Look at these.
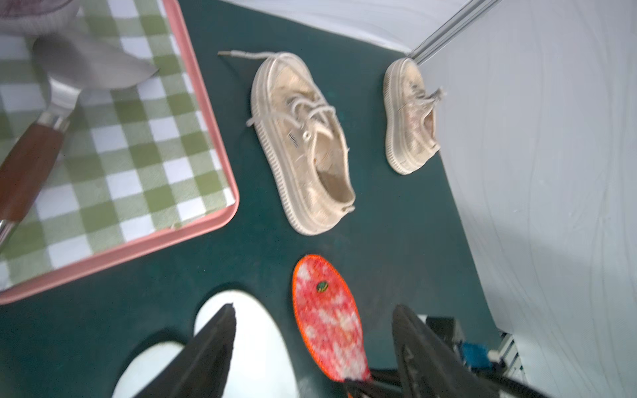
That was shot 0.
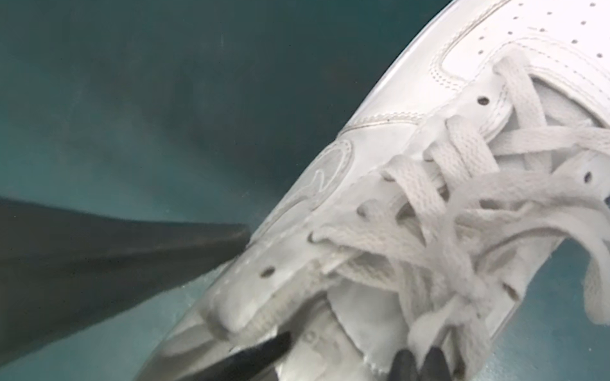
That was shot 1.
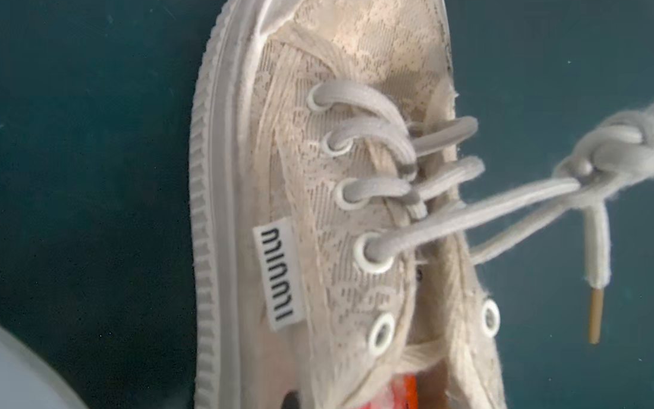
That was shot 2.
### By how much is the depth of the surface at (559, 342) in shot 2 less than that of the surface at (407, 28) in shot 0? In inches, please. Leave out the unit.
10.9

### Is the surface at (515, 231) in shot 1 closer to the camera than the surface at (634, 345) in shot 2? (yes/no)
Yes.

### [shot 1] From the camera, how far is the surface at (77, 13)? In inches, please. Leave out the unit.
10.1

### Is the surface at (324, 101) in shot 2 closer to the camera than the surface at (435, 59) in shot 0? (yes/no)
Yes.

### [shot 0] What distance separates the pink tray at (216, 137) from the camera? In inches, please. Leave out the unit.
10.7

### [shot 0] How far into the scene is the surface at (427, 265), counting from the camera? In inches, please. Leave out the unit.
17.6

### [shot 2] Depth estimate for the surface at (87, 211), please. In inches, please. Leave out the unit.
5.1

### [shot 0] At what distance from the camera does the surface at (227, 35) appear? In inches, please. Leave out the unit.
12.7

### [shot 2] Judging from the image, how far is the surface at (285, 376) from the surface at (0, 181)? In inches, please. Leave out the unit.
4.1

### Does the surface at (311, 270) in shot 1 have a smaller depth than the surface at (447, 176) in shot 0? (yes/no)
Yes.

